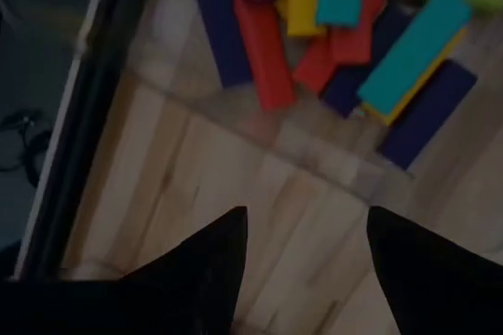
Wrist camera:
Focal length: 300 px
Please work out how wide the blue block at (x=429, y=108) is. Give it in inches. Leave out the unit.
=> 1
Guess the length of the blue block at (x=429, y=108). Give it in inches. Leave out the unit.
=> 3
